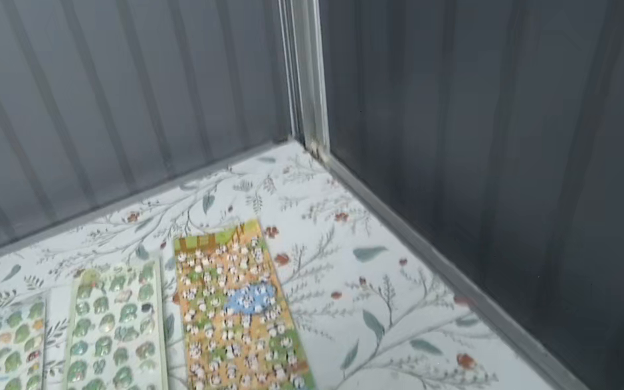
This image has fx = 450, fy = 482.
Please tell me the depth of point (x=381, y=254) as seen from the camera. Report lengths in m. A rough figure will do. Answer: roughly 0.46 m
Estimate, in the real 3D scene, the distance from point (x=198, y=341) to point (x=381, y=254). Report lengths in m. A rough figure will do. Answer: roughly 0.19 m
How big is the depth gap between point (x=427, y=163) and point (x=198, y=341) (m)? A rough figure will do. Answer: roughly 0.08 m
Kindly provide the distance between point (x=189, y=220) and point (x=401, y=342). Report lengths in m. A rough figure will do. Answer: roughly 0.27 m
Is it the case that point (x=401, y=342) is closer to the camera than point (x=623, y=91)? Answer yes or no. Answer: no
